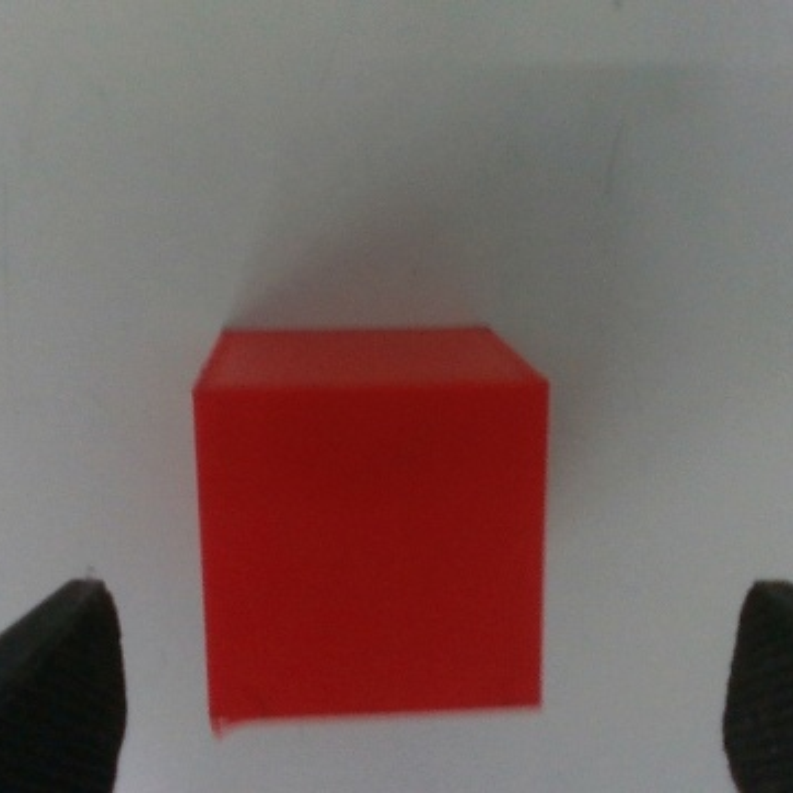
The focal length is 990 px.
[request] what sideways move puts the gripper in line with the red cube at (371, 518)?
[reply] The TCP must translate sideways to align with the red cube at (371, 518), by 0.2 inches to the left.
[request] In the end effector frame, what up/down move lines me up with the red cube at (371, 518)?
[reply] To bring the jaws onto the red cube at (371, 518) vertically in the wrist view, the gripper should travel 0.4 inches up.
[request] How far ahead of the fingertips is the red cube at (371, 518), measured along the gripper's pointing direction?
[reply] Measured along the approach axis, the fingertips are short of the red cube at (371, 518) by 0.8 inches.
